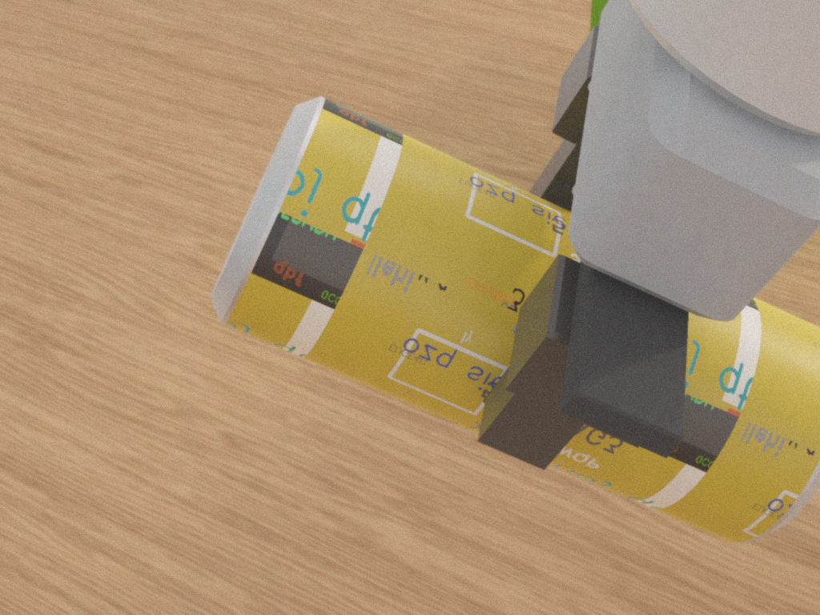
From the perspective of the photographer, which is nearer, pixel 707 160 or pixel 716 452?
pixel 707 160

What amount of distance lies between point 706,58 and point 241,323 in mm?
114

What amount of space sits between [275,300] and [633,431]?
84 millimetres

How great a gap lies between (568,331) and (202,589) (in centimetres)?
142.7

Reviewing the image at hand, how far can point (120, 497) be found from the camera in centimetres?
171.8

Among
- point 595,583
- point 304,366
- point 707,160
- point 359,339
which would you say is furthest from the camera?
point 304,366

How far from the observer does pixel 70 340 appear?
2.00 m

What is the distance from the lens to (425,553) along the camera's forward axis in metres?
1.62

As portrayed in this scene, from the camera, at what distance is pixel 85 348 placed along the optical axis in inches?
78.15

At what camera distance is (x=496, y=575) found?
5.219 feet

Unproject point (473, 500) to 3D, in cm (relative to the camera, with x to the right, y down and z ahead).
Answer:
(8.2, 25.0, 169.7)

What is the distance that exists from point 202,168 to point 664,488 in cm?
221.2

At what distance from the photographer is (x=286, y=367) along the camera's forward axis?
6.351ft

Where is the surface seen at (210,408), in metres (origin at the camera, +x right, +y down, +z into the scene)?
(-0.283, 0.144, 1.862)

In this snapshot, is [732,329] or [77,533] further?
[77,533]

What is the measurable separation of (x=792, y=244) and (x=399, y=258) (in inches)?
3.15

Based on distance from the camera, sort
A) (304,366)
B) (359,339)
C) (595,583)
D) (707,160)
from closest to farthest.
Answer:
1. (707,160)
2. (359,339)
3. (595,583)
4. (304,366)

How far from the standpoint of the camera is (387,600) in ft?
5.13

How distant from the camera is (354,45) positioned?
112.55 inches

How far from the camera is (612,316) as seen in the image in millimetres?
222

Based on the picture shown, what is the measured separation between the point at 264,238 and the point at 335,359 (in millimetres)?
32

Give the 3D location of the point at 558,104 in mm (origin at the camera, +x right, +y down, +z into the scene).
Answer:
(33, -46, 295)
